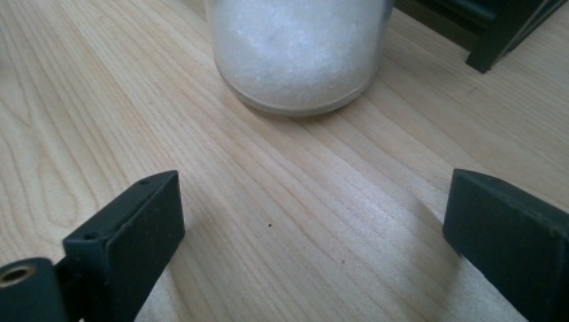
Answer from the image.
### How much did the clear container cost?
I can't tell its price from the photo.

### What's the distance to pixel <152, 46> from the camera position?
17.3 cm

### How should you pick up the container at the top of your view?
Grip its sides gently and keep it upright.

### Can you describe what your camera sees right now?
I see a pale wooden surface with visible grain, and my two dark gripper fingers reach in from the left and right. Near the top is a clear container holding something white, with its upper part out of view. A dark object with a leg-like part sits in the upper right corner.

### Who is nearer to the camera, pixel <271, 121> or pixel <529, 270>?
pixel <529, 270>

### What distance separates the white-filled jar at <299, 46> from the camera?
11.3 cm

